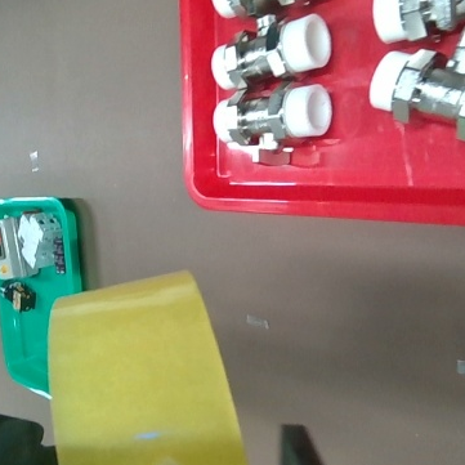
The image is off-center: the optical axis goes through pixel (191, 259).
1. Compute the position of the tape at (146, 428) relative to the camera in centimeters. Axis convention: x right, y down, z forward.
[-1.5, 5.4, 16.0]
